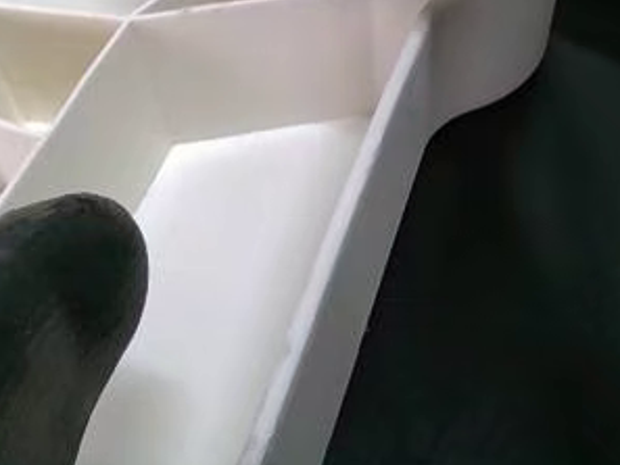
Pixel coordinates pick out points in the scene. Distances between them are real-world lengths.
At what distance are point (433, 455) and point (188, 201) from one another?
6.0 cm

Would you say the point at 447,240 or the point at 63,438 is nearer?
the point at 63,438

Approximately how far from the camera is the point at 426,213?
14.6 centimetres

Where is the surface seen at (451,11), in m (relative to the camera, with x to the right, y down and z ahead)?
(0.022, -0.034, 0.130)

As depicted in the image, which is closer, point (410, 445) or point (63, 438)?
point (63, 438)

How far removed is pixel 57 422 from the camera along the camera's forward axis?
7.3 centimetres

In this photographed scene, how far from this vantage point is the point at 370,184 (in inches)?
4.07

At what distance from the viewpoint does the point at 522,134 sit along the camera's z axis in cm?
15.3

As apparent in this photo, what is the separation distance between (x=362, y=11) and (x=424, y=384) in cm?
5.9

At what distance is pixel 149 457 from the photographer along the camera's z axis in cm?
11.5

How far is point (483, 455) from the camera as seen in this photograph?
120 mm

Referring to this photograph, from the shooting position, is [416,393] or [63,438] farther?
[416,393]

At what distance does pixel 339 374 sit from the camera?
0.111 meters

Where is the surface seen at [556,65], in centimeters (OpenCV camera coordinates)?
(4.7, -3.2, 16.1)

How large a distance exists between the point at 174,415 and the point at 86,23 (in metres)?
0.063

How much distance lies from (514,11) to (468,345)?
0.178ft

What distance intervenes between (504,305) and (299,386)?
56 millimetres

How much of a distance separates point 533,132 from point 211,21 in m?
0.061

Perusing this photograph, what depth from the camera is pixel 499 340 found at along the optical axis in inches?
5.12

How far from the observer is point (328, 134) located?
0.150 m

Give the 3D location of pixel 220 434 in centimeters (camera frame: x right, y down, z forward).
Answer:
(-1.2, 2.7, 11.7)
